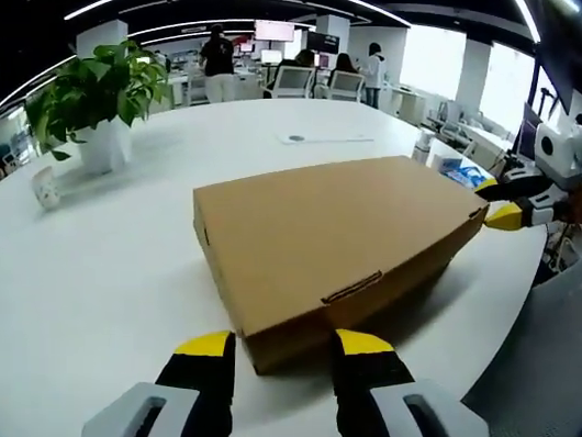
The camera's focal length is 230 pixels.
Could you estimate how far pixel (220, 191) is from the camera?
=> 7.3 inches
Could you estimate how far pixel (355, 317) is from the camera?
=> 5.0 inches
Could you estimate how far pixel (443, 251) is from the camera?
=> 6.3 inches
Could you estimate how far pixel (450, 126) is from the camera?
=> 116.8 inches
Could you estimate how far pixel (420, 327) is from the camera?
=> 7.8 inches
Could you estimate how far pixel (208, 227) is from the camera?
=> 5.9 inches
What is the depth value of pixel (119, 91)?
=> 11.3 inches
